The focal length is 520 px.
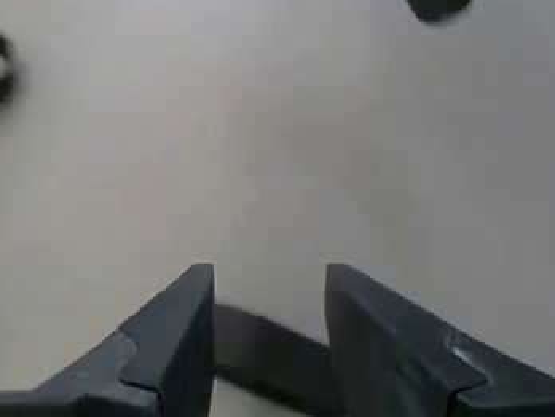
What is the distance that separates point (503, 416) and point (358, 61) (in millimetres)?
215

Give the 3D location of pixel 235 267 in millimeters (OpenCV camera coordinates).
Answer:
(-16, 21, 189)

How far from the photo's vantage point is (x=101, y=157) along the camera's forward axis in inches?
8.22

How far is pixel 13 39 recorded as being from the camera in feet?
0.79

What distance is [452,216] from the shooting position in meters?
0.21

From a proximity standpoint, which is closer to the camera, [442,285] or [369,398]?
[369,398]

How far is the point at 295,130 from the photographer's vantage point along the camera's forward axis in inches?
8.80

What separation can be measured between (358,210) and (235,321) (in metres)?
0.07

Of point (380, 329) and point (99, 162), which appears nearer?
point (380, 329)

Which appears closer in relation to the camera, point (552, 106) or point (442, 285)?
point (442, 285)

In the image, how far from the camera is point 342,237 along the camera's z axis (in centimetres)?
19.9

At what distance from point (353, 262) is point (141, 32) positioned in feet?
0.50

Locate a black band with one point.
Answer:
(273, 361)

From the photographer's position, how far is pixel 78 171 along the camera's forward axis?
204mm

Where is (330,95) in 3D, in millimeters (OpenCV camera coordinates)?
(23, -51, 235)

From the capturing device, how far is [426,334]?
76 millimetres

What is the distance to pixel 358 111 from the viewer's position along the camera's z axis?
0.761 ft

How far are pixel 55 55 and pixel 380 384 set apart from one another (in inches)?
8.74
